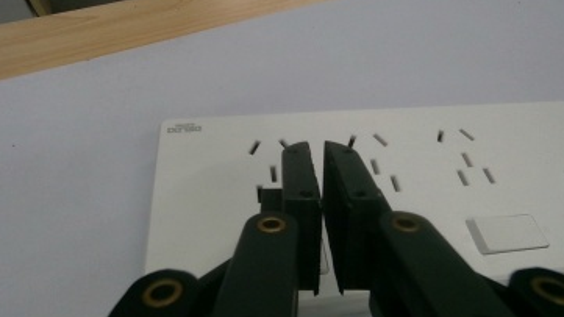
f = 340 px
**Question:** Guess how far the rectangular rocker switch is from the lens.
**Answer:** Roughly 130 mm.

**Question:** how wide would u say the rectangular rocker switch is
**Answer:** roughly 14 mm

